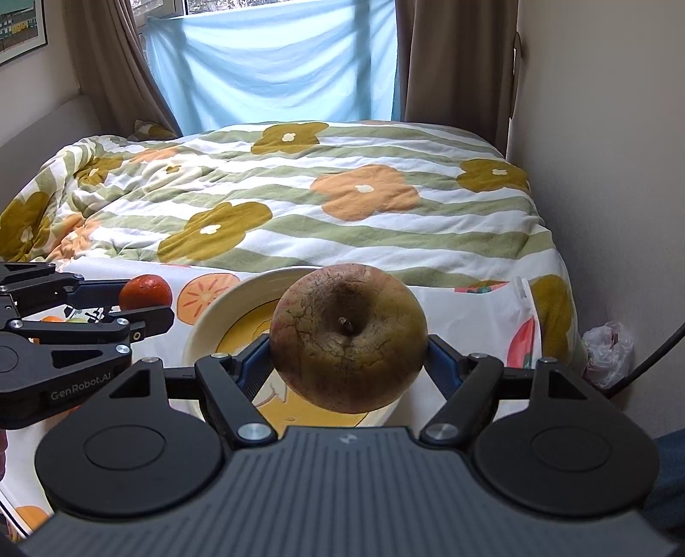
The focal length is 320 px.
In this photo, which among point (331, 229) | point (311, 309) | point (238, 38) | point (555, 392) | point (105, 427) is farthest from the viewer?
point (238, 38)

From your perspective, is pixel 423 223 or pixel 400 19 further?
pixel 400 19

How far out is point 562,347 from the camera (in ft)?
1.54

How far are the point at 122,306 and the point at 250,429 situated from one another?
0.16 m

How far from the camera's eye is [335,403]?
4.27 inches

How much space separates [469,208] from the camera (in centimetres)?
74.5

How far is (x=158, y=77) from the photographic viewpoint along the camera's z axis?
4.215 ft

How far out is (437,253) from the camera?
634mm

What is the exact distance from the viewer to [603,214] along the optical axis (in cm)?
61.7

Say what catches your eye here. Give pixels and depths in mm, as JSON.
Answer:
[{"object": "mandarin", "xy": [146, 292], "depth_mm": 170}, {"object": "plastic bag", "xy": [608, 349], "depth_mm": 512}, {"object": "big brownish wrinkled apple", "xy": [349, 339], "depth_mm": 112}, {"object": "flowered quilt", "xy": [343, 202], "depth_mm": 786}]

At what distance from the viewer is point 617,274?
56.2 centimetres

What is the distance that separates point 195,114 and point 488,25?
1486mm

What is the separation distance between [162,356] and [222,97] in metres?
1.51

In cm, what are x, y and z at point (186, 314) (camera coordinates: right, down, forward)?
(-18.2, 5.8, 32.8)

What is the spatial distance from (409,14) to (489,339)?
130.3 centimetres

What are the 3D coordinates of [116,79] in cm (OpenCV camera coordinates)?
(-124.5, -99.5, 116.9)

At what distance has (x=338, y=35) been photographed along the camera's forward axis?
3.861 ft

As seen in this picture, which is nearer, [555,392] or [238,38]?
[555,392]
